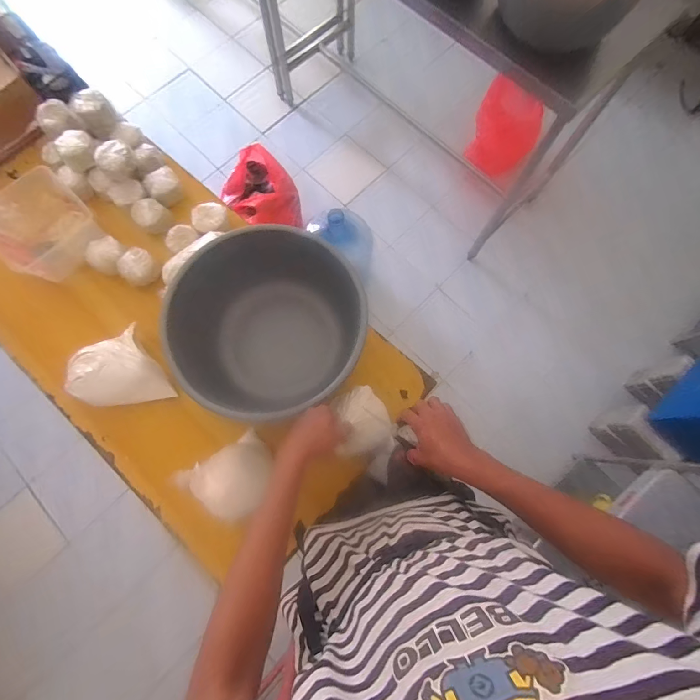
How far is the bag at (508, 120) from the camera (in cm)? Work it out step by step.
Opposite edges: (525, 90), (483, 173)
Physical size ≈ 39.3 cm
Size in pixels = √((525 - 483)² + (173 - 90)²) = 93 px
Focal length ≈ 360 px
Distance = focal length × physical size / size in pixels = 360 × 39.3 / 93 = 152.1 cm
